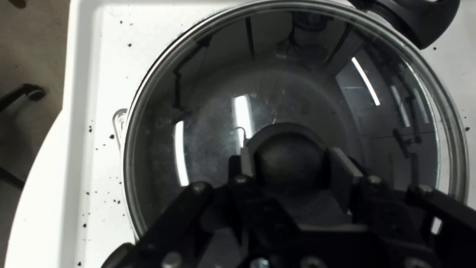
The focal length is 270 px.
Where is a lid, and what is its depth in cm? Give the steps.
Location: (299, 62)
Endpoints: (127, 127), (443, 89)
Size in the image = √((443 - 127)² + (127 - 89)²) = 318 px
Real size ≈ 23.4 cm
Depth = focal length · real size / size in the image = 270 · 23.4 / 318 = 19.9 cm
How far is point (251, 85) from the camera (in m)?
0.219
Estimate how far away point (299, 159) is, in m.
0.152
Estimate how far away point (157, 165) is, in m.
0.221
